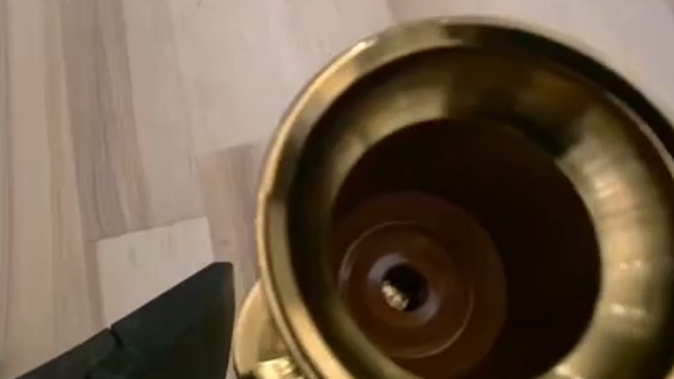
Q: Let me know the depth of the point at (332, 197). (Unit: centimeters) Format: JSON
A: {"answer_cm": 4.4}
Q: Range to the point at (250, 363), in centimeters? Format: JSON
A: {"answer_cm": 17.5}
Q: How far are the point at (250, 363) and the point at (596, 128) from each other, in centimeters? Format: JSON
A: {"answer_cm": 15.6}
